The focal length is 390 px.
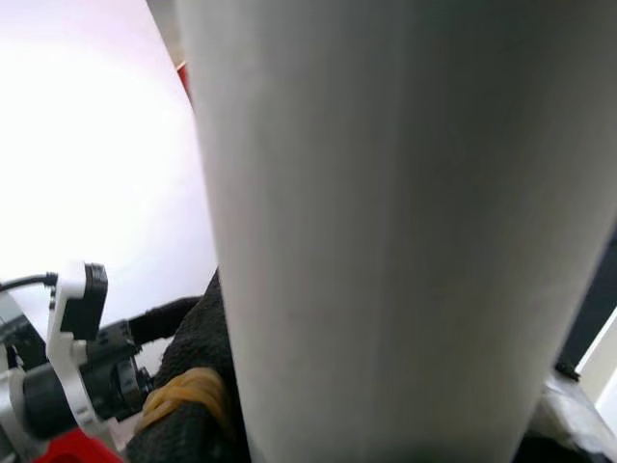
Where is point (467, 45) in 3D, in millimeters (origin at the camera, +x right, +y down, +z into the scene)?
(19, -22, 46)

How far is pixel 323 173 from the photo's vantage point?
0.167 feet

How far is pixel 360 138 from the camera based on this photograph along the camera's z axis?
49mm

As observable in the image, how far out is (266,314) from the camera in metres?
0.061

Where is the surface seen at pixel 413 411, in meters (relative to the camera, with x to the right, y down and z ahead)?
(0.017, 0.029, 0.061)

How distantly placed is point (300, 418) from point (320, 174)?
0.042m

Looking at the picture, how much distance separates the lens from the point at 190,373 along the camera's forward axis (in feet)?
0.226

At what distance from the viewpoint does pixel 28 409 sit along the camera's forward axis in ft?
0.786

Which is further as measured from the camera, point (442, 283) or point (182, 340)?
point (182, 340)

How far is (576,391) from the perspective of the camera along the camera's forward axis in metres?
0.070

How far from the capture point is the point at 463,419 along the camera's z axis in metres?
0.062

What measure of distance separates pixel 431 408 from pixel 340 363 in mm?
16

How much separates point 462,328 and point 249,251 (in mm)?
33

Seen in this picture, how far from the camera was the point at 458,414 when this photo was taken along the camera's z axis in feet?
0.203

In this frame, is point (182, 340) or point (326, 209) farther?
point (182, 340)

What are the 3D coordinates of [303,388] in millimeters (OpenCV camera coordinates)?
(-1, 26, 63)

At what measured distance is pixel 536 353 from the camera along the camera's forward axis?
0.061m

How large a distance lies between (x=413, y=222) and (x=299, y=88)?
0.022m
